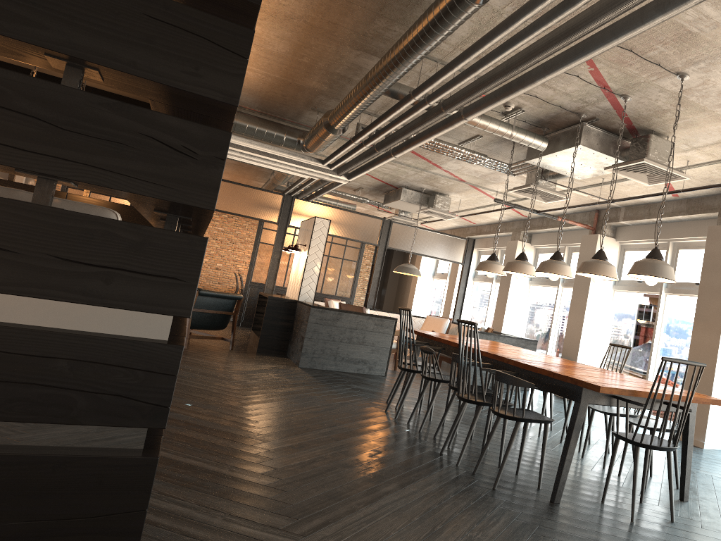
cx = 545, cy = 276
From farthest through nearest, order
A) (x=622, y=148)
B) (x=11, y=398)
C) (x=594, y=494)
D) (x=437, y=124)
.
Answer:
1. (x=622, y=148)
2. (x=437, y=124)
3. (x=594, y=494)
4. (x=11, y=398)

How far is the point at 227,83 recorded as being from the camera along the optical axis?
82.4 inches

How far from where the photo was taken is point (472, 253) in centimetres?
1344

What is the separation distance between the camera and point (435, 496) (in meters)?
3.43

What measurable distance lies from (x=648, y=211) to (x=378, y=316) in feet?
13.6

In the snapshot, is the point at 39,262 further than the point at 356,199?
No

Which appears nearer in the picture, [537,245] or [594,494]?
[594,494]

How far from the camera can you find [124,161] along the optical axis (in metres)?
1.94

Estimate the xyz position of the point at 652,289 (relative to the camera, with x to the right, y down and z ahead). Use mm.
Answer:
(1596, 202, 8807)

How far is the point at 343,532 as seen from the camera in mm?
2699

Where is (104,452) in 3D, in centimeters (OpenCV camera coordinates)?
(-148, 59, 196)

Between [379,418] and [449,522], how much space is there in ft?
8.18

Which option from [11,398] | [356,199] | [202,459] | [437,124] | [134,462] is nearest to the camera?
[11,398]

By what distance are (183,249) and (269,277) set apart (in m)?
10.1

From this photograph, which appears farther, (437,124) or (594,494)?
(437,124)

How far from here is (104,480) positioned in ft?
6.34

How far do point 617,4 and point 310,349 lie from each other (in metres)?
6.39

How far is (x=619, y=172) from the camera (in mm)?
5856

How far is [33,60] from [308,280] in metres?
7.12

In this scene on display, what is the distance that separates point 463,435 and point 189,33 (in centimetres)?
397

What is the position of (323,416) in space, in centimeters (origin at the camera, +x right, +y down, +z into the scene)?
(-191, 120, 503)

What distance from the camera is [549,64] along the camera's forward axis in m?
3.76

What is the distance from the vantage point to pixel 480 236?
13.7 m
